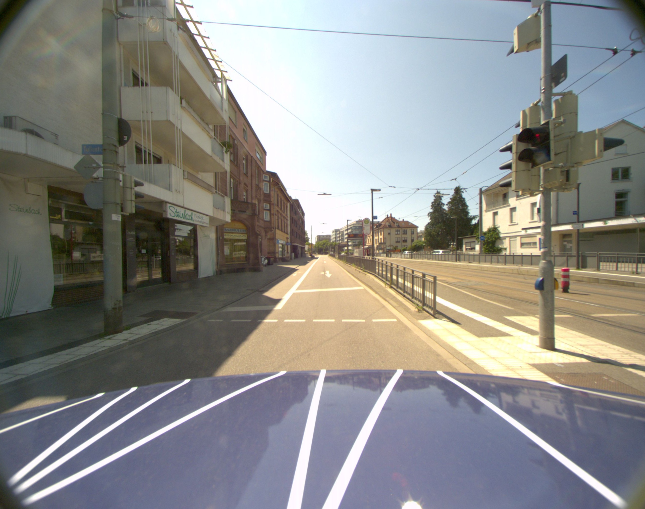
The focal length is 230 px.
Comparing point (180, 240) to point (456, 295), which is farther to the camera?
point (180, 240)

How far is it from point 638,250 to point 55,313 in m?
34.5

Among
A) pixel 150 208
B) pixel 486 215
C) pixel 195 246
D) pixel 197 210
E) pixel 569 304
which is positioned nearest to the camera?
pixel 569 304

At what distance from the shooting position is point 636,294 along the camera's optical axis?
7582 millimetres

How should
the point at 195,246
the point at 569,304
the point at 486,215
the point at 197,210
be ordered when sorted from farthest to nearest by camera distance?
the point at 486,215, the point at 195,246, the point at 197,210, the point at 569,304

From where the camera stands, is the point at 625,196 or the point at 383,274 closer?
the point at 383,274

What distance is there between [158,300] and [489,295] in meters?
11.6

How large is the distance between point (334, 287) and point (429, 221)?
53721 mm

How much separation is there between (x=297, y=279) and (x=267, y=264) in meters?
10.9

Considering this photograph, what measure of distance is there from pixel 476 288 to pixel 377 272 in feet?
13.1

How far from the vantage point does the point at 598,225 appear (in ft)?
60.9

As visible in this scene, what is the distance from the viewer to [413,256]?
34578 mm

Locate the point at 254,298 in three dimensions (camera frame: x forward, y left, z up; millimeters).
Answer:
(9085, 2773, -1652)

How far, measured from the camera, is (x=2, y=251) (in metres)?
5.04

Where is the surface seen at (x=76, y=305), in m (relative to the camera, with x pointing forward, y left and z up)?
(6.60, 7.20, -1.42)

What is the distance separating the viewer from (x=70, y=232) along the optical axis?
6.51 metres

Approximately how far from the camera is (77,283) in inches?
271

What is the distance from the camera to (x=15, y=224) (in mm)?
5232

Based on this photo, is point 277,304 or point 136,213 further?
point 277,304

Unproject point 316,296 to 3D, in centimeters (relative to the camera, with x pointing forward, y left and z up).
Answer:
(874, 30, -153)

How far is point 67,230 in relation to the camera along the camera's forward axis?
6.46m

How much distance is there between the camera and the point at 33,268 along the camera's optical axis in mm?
5559

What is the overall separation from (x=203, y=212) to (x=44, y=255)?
524cm
